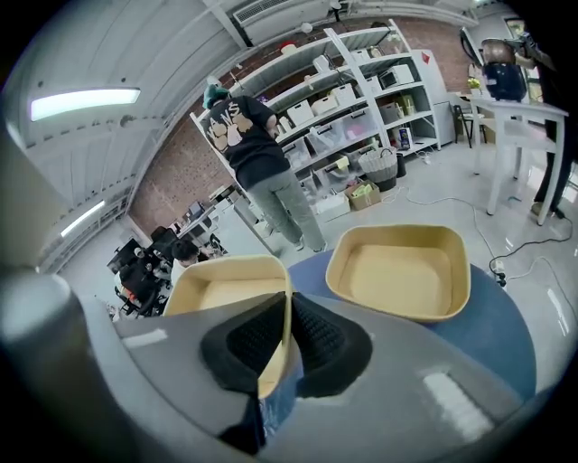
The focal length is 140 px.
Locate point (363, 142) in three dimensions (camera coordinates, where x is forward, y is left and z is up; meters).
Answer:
(1.447, -0.937, 1.073)

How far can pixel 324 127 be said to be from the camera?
1232 millimetres

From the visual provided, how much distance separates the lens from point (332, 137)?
1.309 m

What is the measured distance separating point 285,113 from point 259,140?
1.528m

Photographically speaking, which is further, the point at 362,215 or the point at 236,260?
the point at 362,215

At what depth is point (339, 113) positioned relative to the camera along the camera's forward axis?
1483 millimetres

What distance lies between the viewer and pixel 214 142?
723mm

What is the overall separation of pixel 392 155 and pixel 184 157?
10.834 ft

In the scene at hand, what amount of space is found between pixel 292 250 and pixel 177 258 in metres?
1.082

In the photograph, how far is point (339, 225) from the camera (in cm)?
133.8

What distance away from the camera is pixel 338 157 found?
1619mm

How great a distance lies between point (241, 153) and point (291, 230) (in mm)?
735

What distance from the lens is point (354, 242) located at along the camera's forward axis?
224 millimetres

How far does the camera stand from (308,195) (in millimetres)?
1708

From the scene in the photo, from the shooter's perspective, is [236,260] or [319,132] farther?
[319,132]

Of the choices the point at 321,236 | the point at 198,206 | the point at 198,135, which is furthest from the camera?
the point at 198,206

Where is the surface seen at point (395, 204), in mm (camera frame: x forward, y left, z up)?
(1105, -1004, 214)

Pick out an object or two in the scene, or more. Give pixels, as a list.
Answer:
- tabletop [511, 330]
